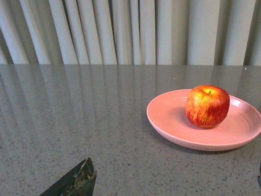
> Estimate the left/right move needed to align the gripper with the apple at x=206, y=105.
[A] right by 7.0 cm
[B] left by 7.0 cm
A
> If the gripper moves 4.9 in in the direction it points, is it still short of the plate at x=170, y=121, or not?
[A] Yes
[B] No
A
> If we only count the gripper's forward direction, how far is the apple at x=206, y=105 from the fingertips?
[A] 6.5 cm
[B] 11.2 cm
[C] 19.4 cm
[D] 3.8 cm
C
